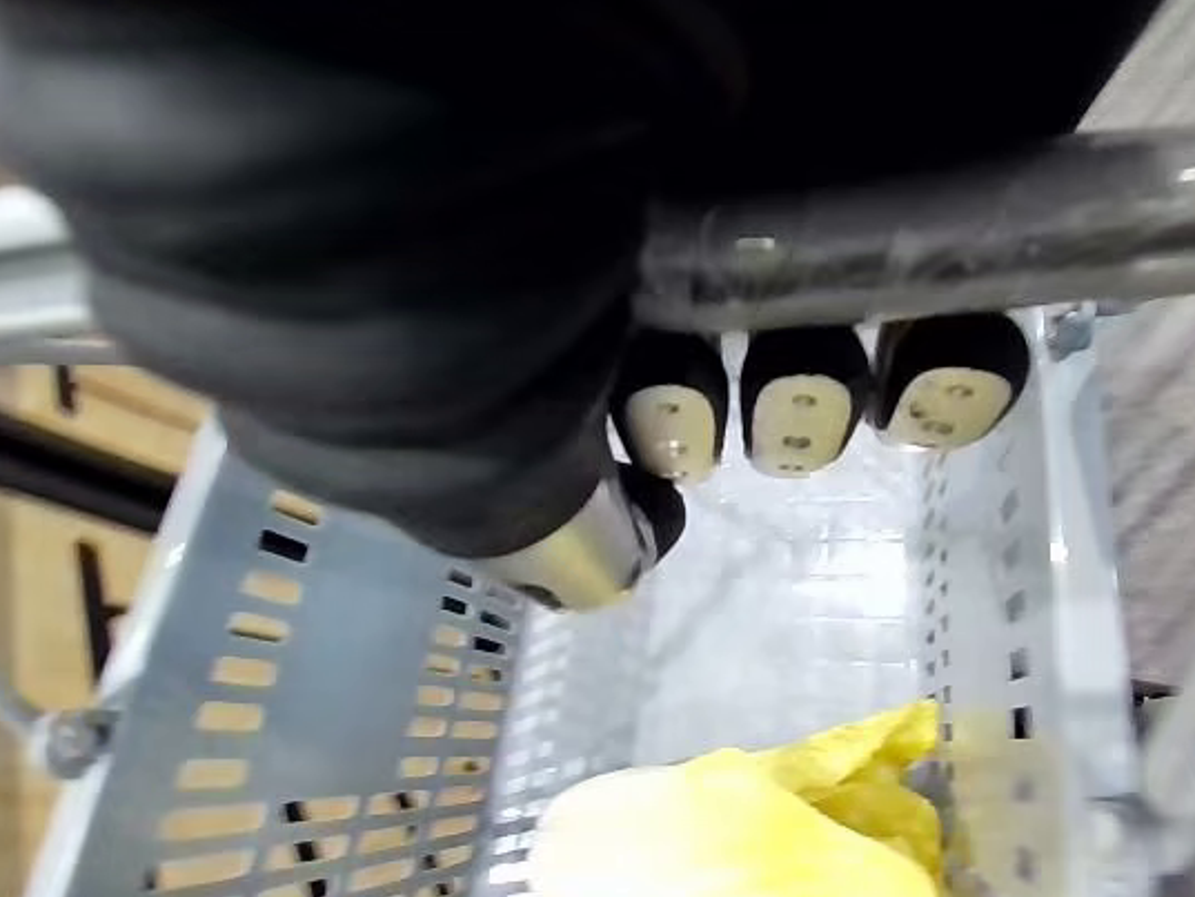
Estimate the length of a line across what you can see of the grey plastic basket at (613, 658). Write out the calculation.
True size: about 26.2 cm
Endpoints: (116, 658), (1122, 658)
Size in pixels = 1122 - 116 = 1006 px
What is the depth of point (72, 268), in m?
0.092
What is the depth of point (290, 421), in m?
0.061
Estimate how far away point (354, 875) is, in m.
0.256
